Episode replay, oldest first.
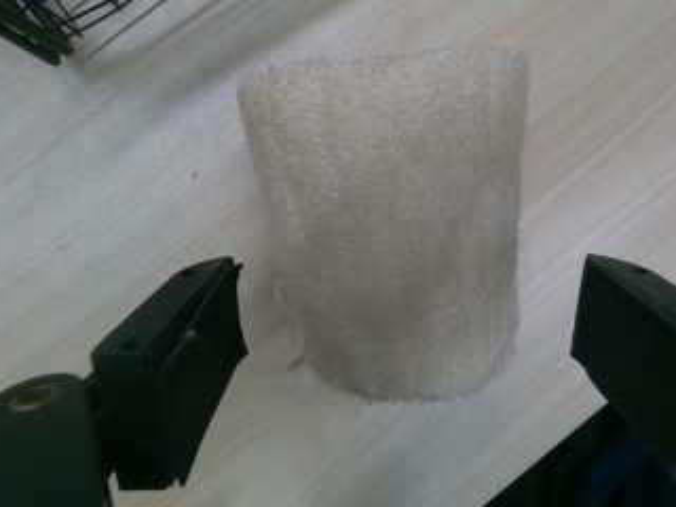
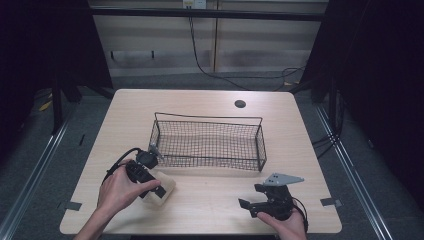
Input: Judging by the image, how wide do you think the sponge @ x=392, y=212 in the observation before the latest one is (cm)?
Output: Approximately 5.4 cm
